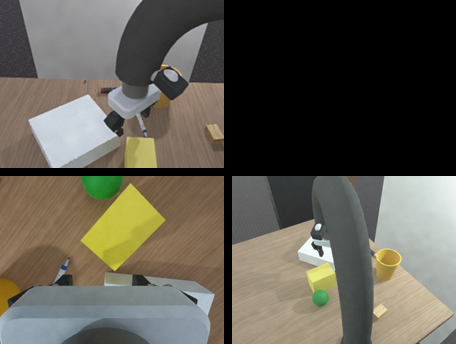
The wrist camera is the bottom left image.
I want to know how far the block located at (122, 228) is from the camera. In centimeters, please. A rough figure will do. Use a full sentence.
The depth of the block located at (122, 228) is 17 centimeters.

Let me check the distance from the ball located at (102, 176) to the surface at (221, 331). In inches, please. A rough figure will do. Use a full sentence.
distance from the ball located at (102, 176) to the surface at (221, 331) is roughly 14 inches

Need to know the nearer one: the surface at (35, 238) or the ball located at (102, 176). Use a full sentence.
Of the ball located at (102, 176) and the surface at (35, 238), the one nearer the lens is the ball located at (102, 176).

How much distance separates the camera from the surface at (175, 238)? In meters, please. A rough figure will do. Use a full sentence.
The z-distance from the camera to the surface at (175, 238) is 0.25 meters.

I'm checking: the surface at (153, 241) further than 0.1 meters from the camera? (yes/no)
yes

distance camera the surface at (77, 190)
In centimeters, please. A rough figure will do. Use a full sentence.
The surface at (77, 190) appears at a camera distance of 22 centimeters.

